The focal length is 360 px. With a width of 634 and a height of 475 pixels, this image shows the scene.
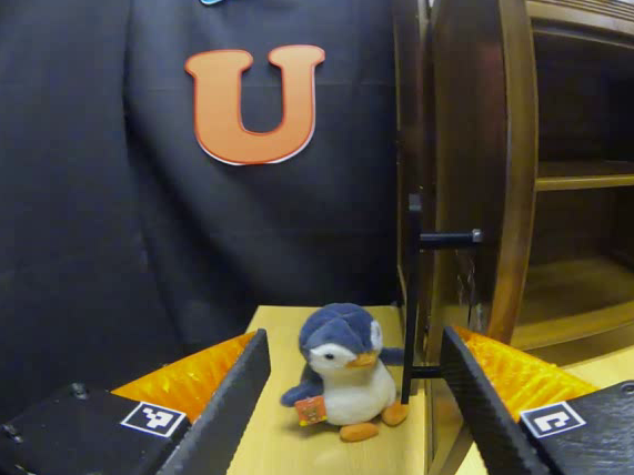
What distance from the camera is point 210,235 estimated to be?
759mm

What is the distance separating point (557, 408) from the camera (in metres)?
0.068

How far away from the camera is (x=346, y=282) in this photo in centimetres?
81.1

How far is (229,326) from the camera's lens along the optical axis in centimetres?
85.0

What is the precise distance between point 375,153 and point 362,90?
6.08 inches

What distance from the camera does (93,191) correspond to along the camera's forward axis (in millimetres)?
542

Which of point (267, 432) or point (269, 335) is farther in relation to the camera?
point (269, 335)

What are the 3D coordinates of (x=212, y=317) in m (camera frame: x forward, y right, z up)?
(0.834, -0.259, -0.230)

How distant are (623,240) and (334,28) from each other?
85.7 cm

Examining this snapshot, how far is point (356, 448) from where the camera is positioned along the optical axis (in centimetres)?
40.3

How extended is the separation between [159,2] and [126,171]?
16.45 inches

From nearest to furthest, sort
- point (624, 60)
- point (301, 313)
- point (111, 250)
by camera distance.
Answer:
point (624, 60) → point (111, 250) → point (301, 313)

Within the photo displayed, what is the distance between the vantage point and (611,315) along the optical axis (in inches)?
17.15

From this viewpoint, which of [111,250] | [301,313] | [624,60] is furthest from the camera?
[301,313]

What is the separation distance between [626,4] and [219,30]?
2.456 ft

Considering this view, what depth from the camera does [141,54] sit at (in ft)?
1.908

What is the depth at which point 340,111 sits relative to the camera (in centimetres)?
68.2

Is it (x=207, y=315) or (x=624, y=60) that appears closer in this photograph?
(x=624, y=60)

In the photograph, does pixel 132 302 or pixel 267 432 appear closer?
pixel 267 432

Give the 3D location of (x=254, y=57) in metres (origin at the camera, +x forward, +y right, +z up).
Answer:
(0.641, -0.142, 0.415)

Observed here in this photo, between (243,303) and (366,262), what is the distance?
1.029 feet

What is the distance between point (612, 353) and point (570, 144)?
48.4 centimetres

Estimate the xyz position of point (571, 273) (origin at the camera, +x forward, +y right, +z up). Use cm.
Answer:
(62.1, 53.5, -11.4)
